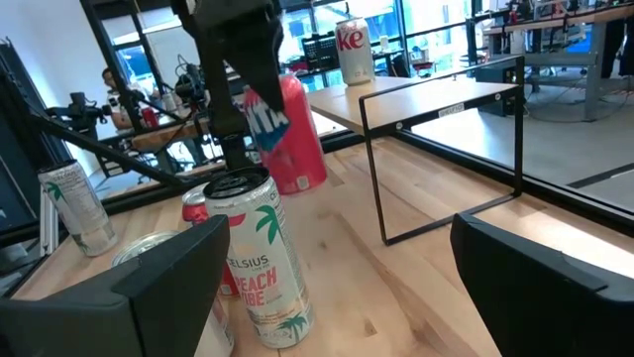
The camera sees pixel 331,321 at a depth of 1.0ft.
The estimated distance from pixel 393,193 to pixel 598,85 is 9.6ft.
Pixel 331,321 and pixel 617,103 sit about 11.9ft from each other.
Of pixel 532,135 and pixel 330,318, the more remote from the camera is pixel 532,135.
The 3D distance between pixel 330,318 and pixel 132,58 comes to 7.7ft.
